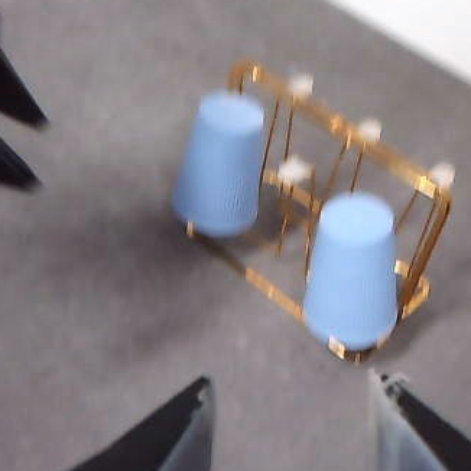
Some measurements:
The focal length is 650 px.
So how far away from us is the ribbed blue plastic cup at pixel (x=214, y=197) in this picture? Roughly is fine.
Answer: 549mm.
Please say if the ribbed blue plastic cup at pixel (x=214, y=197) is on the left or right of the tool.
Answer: Left.
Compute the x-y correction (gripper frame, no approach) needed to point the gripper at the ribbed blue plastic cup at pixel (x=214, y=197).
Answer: Left by 75mm and down by 72mm.
